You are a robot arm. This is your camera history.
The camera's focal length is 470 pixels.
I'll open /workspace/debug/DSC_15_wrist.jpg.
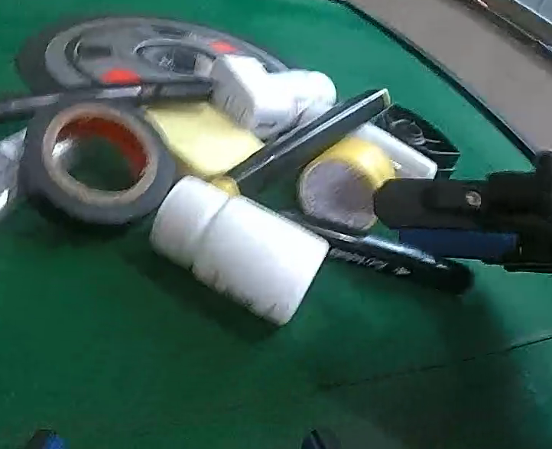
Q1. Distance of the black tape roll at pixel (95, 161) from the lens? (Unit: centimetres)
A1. about 20.5 centimeters

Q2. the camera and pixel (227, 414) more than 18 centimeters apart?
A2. no

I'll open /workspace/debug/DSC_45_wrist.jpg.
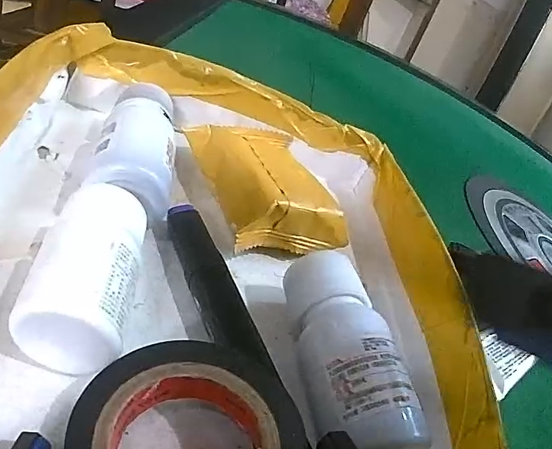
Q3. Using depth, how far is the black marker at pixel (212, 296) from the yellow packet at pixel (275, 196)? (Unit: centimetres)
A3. about 4.7 centimeters

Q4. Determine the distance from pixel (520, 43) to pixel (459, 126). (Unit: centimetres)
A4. about 158.7 centimeters

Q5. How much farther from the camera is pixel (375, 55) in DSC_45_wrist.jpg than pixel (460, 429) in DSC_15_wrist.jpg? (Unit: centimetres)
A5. 50.0 centimeters

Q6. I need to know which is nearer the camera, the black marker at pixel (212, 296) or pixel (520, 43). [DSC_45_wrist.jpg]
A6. the black marker at pixel (212, 296)

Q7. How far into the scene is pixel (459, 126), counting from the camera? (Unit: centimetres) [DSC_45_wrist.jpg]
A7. about 54.9 centimeters

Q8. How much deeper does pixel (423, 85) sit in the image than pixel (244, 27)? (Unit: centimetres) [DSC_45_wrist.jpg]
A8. about 12.6 centimeters

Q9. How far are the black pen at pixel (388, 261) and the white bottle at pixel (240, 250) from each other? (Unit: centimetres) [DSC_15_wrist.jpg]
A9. about 8.6 centimeters

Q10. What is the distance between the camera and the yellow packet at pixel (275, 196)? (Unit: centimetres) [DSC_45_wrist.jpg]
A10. about 18.1 centimeters

